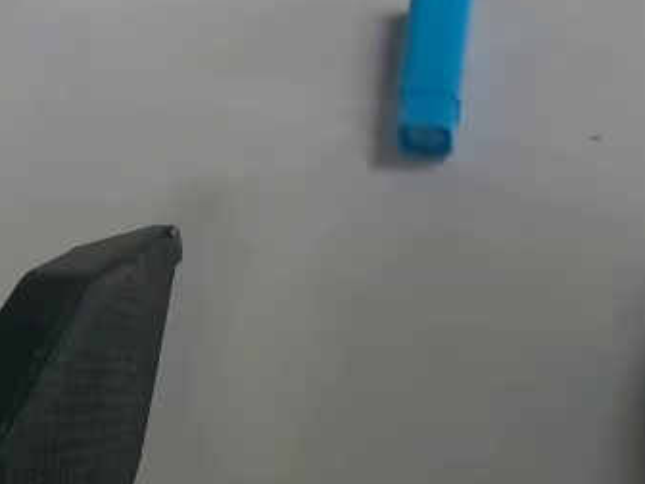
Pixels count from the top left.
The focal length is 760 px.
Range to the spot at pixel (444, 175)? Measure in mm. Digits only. 106
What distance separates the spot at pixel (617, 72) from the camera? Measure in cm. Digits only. 10.8
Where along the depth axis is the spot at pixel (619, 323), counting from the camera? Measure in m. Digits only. 0.094
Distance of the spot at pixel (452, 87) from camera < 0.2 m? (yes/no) Yes.
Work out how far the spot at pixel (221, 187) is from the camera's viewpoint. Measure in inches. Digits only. 4.4
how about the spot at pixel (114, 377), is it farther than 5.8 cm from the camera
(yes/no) Yes.
